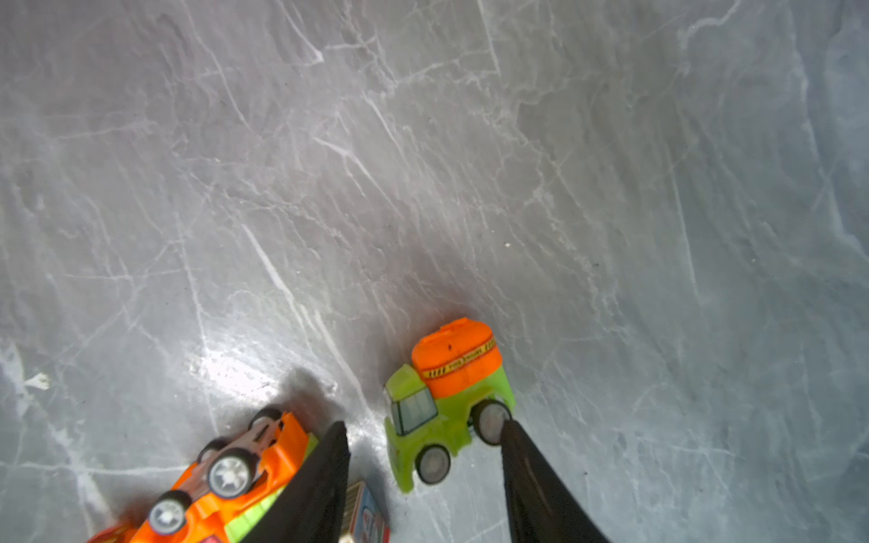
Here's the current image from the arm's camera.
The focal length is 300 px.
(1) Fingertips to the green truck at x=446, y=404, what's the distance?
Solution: 1.1 centimetres
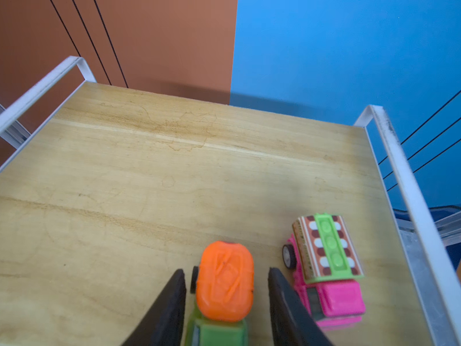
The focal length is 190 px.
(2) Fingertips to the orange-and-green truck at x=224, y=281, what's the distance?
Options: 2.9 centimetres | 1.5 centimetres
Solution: 1.5 centimetres
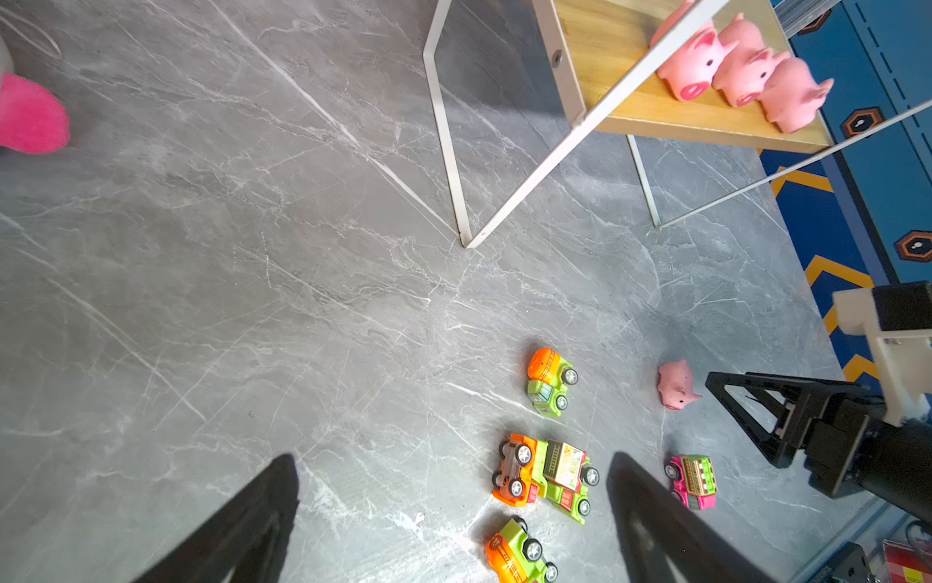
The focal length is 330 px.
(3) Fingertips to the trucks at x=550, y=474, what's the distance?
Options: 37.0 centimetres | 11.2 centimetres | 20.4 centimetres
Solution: 20.4 centimetres
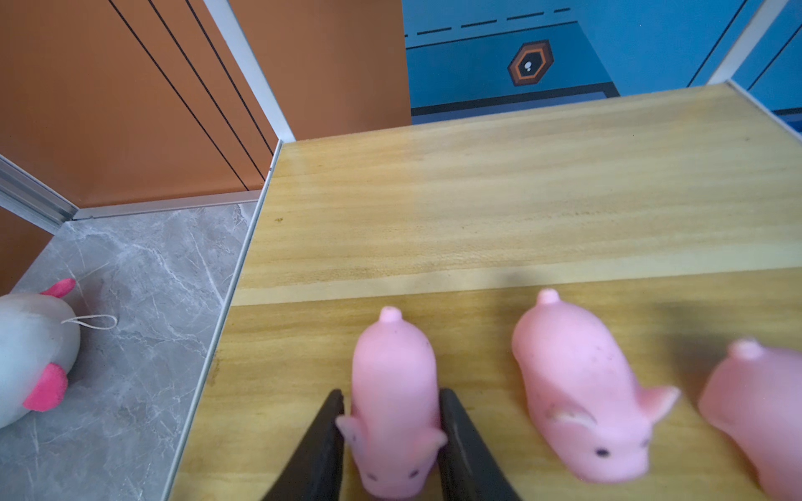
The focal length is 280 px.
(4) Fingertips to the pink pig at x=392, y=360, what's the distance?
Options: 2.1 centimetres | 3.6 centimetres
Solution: 2.1 centimetres
